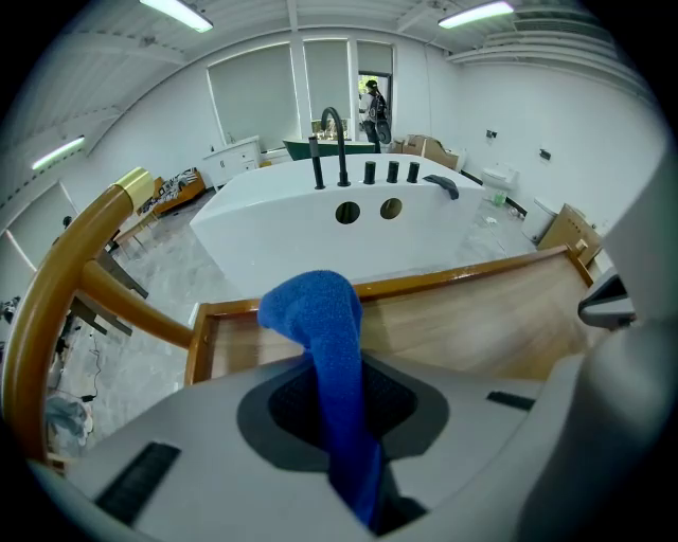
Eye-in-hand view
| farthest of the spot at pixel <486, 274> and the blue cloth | the spot at pixel <486, 274> |
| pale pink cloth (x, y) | no pale pink cloth visible |
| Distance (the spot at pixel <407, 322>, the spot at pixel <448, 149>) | 367.9 centimeters |
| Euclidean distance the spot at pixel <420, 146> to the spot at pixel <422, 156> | 17.5 centimeters |
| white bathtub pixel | <350, 216> |
